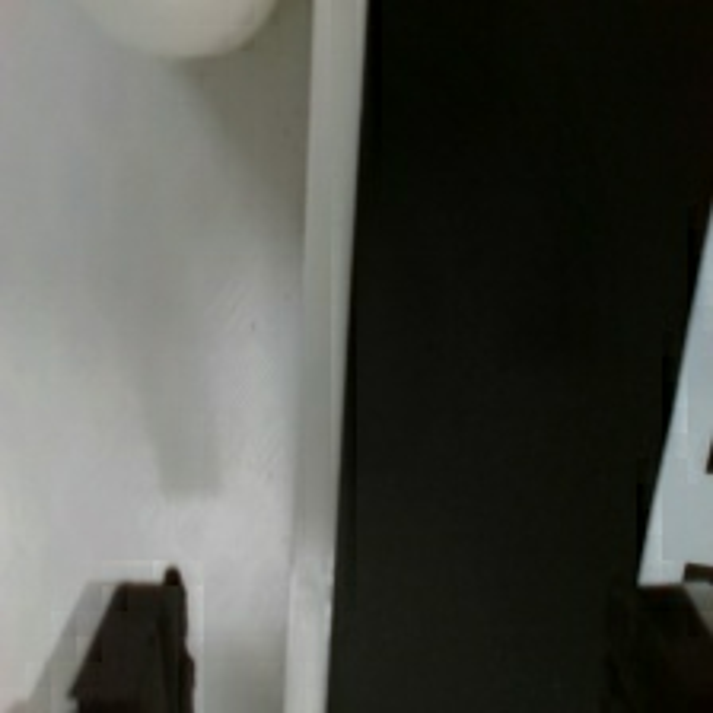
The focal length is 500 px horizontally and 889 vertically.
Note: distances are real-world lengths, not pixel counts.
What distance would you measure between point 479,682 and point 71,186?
0.111 m

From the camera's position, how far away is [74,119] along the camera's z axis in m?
0.095

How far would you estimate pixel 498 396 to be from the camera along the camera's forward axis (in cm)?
10.5

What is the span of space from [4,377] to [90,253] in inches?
0.94

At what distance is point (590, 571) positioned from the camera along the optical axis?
12.3 centimetres

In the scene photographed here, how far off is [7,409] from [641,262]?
135 millimetres

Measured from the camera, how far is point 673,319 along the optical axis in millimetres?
113

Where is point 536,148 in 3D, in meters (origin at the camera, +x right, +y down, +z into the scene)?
(0.036, -0.023, 0.103)

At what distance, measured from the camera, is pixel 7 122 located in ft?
0.308

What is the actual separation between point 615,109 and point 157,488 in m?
0.107

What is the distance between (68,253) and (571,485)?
0.112 meters

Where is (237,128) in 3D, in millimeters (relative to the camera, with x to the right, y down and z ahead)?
(-24, -24, 98)

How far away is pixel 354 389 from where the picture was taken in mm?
94

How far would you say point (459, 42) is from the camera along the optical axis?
9.8 cm

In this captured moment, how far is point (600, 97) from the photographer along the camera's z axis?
102mm

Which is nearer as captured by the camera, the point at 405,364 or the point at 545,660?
the point at 405,364

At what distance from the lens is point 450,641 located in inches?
4.60

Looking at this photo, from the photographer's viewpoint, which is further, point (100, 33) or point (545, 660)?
point (545, 660)

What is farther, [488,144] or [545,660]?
[545,660]

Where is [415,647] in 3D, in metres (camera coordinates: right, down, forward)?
(0.012, 0.036, 0.108)
